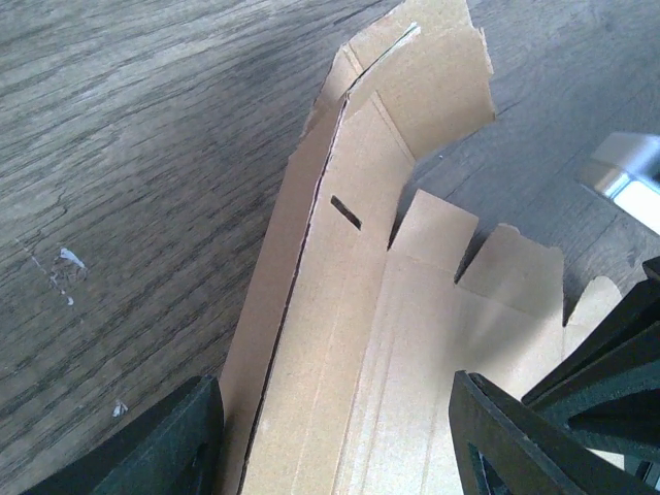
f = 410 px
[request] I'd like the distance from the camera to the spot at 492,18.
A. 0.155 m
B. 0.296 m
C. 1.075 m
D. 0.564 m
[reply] B
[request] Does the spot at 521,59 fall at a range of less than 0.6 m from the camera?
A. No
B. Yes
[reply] B
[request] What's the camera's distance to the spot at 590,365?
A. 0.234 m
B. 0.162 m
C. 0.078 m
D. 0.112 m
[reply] B
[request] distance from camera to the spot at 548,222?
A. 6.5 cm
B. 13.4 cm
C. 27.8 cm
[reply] C
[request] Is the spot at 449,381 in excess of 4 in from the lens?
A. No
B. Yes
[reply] B
